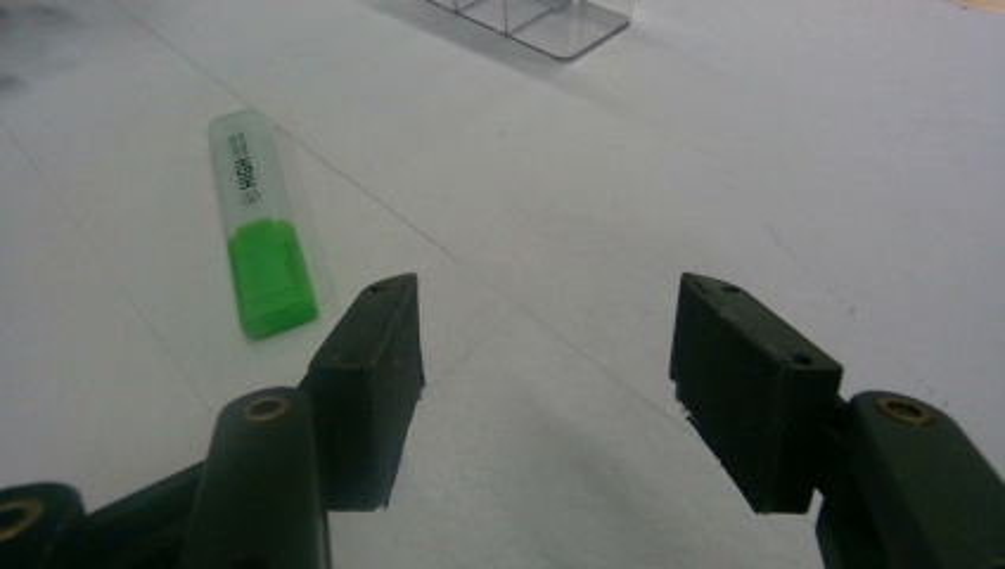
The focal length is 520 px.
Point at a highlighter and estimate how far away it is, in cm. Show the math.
Position in the image: (259, 221)
Endpoints: (223, 230), (293, 217)
Apparent size = √((293 − 223)² + (230 − 217)²) = 71 px
Physical size ≈ 2.5 cm
Depth = focal length × physical size ÷ apparent size = 520 × 2.5 ÷ 71 = 18.3 cm
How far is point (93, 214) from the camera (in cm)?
21.5
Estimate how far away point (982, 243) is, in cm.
18.1
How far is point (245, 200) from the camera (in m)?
0.193
